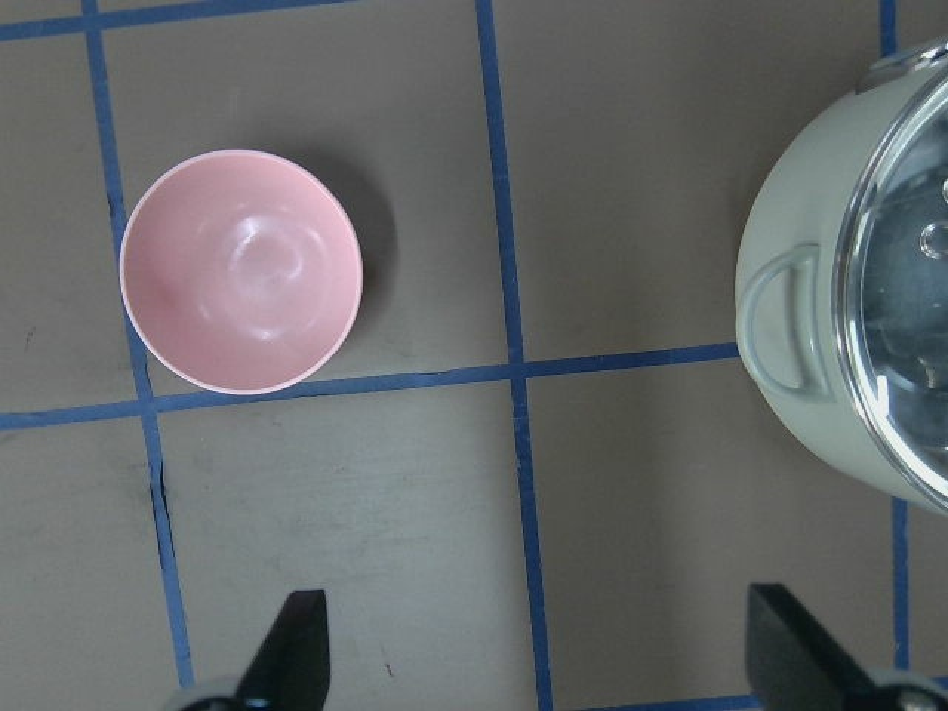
Where is the pot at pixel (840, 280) relative to my fingertips, in my own frame? Give it in millimeters. Use signs: + is right and up and forward.
+144, +76, +143
